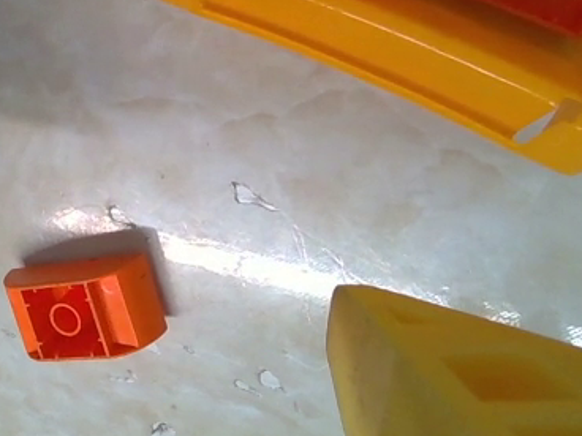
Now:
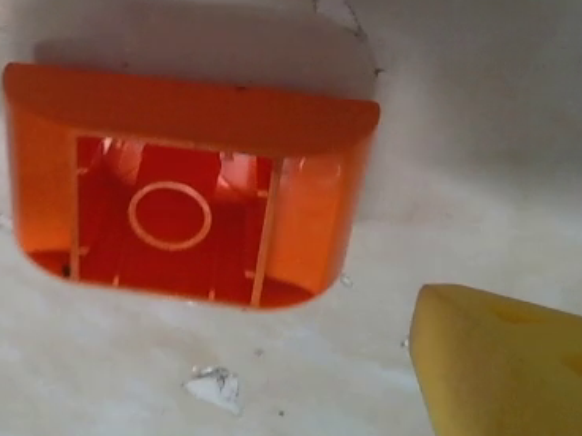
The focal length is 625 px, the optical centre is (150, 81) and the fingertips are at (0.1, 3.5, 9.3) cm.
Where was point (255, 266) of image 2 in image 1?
[99, 335]
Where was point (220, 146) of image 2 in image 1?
[66, 283]
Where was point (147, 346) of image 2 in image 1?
[122, 415]
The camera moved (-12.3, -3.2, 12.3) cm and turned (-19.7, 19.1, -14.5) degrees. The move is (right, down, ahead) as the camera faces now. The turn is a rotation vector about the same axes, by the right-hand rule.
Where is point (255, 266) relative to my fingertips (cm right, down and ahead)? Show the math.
Same point in image 1: (99, 335)
Lens distortion: small
Corrected for the turn = (99, 335) rotated by (19.7, -19.1, 14.5) degrees = (-151, 73)
Disparity in x = -151 − 255 = -406 px
Pixels from centre = -151 − 150 = -301 px
Depth = (focal length × move right − pixels from centre × move ahead) / disparity = (625 × (-12.3) − (-301) × 12.3) / (-406) = (-7687.5 − (-3702.3)) / (-406) = -3985.2 / (-406) = 9.8 cm
Right of the camera = (x − centre x) × depth / focal length = (255 − 150) × 9.8 / 625 = 1.6 cm
Down from the camera = (y − centre y) × depth / focal length = (266 − 81) × 9.8 / 625 = 2.9 cm
Offset = (right, down, depth) − fingertips = (1.6, 2.9, 9.8) − (0.1, 3.5, 9.3) = (1.5, -0.6, 0.5) cm
Between the fingers? maybe
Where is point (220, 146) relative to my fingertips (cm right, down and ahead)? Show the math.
Same point in image 1: (66, 283)
Lens distortion: small
Corrected for the turn = (66, 283) rotated by (19.7, -19.1, 14.5) degrees = (-181, 15)
Disparity in x = -181 − 220 = -401 px
Pixels from centre = -181 − 150 = -331 px
Depth = (focal length × move right − pixels from centre × move ahead) / disparity = (625 × (-12.3) − (-331) × 12.3) / (-401) = (-7687.5 − (-4071.3)) / (-401) = -3616.2 / (-401) = 9.0 cm
Right of the camera = (x − centre x) × depth / focal length = (220 − 150) × 9.0 / 625 = 1.0 cm
Down from the camera = (y − centre y) × depth / focal length = (146 − 81) × 9.0 / 625 = 0.9 cm
Offset = (right, down, depth) − fingertips = (1.0, 0.9, 9.0) − (0.1, 3.5, 9.3) = (0.9, -2.6, -0.3) cm
Between the fingers? no
